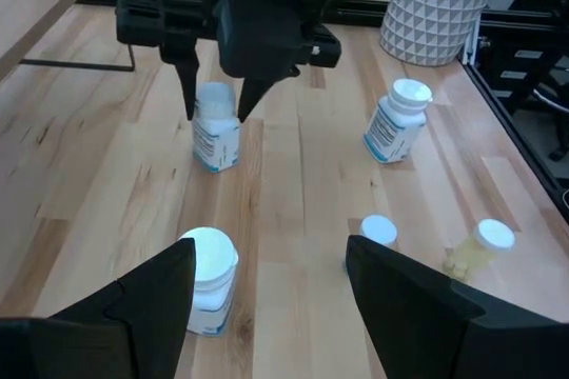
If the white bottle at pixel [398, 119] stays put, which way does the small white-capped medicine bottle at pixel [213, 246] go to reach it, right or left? right
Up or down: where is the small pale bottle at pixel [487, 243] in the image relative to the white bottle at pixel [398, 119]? down
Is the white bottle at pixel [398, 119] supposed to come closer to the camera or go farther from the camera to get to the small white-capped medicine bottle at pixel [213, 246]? closer
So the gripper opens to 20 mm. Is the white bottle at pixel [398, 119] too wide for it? yes
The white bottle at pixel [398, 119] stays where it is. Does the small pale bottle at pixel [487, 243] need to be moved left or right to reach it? left
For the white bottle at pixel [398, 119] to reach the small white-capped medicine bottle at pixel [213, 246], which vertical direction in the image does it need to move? down
